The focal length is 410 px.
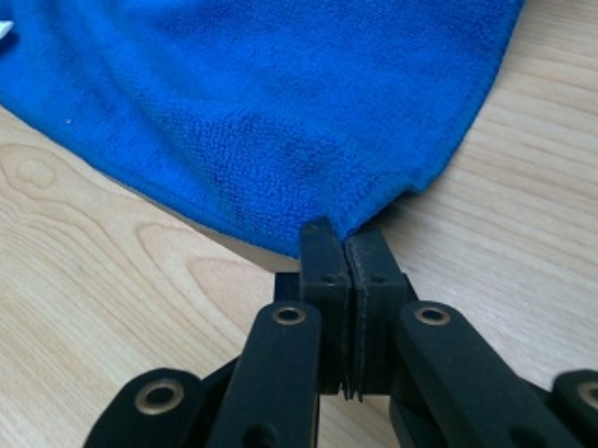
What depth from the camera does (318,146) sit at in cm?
12.3

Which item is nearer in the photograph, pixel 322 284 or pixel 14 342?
pixel 322 284

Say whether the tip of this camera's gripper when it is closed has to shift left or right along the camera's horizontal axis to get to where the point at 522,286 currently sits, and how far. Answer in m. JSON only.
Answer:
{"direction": "right", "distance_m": 0.056}

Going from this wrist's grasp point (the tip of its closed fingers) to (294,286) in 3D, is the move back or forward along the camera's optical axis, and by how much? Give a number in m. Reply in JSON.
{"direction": "back", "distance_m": 0.022}

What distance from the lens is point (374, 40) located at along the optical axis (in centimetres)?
16.6

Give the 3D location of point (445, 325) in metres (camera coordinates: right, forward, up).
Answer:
(0.024, 0.067, -0.017)

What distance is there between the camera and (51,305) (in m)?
0.15

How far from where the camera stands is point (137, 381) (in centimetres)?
5.8

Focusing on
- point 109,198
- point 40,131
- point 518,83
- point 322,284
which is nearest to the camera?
point 322,284

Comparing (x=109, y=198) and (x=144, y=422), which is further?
(x=109, y=198)

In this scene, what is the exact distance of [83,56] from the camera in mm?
202

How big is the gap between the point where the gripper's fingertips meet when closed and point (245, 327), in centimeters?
4.2

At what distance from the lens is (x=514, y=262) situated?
121 millimetres

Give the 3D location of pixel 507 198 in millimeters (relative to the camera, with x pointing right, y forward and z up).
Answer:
(67, 129, 8)

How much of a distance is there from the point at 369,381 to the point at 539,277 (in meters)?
0.07

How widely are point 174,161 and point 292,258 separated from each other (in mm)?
70

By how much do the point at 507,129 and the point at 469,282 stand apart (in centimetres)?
5.7

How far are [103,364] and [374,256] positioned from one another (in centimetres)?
10.4

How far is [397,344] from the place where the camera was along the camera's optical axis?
0.07 metres

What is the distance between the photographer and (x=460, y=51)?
0.15 metres

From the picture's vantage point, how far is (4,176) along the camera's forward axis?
18.5cm

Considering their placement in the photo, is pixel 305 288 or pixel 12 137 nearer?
pixel 305 288

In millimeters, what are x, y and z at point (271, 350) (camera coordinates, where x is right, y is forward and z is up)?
(-4, 62, -19)

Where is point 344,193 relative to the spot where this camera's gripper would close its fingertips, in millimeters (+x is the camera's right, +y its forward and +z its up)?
(4, 0, 15)

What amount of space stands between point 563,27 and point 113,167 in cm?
18.5

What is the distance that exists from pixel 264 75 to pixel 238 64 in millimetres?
15

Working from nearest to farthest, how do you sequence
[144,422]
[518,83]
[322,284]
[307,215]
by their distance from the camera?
1. [144,422]
2. [322,284]
3. [307,215]
4. [518,83]
